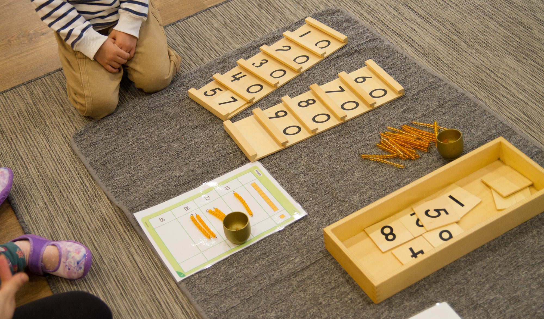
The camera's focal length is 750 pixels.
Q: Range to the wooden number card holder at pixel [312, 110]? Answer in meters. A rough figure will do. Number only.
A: 1.7
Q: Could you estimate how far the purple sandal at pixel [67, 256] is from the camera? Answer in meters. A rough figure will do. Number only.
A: 1.4
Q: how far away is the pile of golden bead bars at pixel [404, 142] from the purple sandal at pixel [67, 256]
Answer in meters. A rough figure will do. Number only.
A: 0.7
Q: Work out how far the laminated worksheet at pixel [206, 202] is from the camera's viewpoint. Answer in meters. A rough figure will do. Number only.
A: 1.5
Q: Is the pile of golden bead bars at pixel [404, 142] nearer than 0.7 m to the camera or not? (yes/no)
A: no
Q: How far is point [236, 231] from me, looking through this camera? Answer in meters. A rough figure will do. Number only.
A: 1.4
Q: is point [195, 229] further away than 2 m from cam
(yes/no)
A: no
